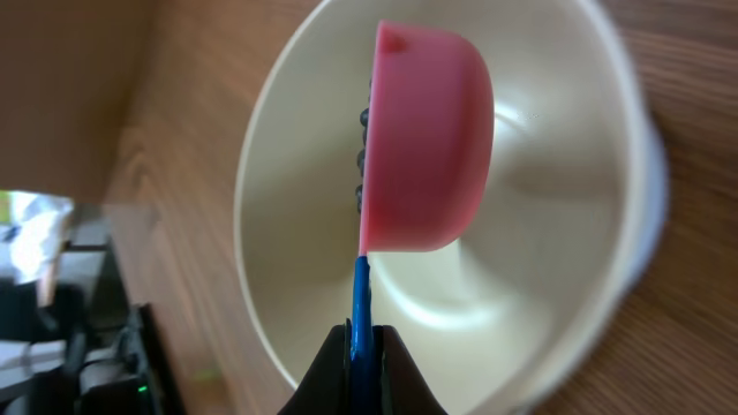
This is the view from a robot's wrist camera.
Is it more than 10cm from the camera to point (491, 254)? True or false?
true

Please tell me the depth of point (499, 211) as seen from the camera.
Point (499, 211) appears at a camera distance of 18.9cm.

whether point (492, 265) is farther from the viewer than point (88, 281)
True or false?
false

